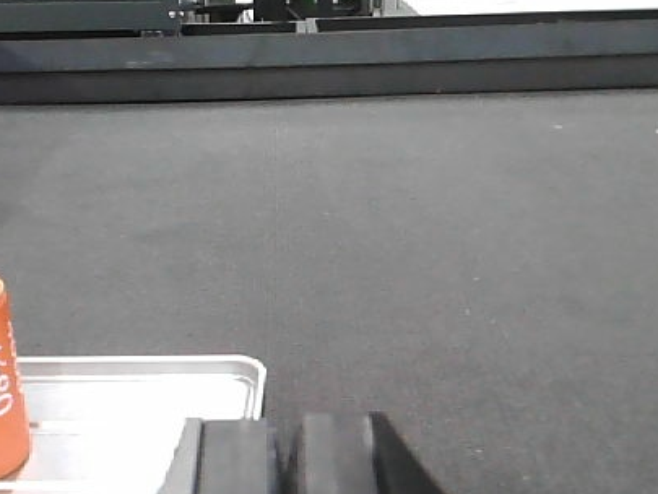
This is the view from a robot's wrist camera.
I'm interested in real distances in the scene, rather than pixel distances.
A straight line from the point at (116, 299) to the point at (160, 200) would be 18.4 cm long.
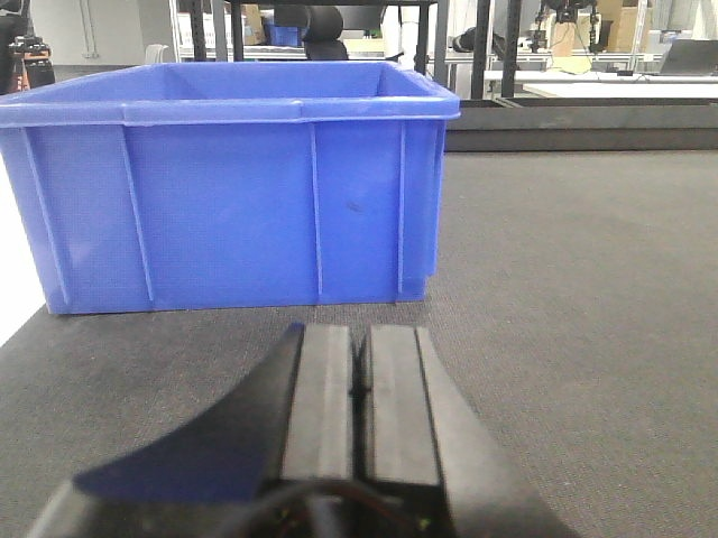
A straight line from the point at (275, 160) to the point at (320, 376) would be 32.6 cm long.
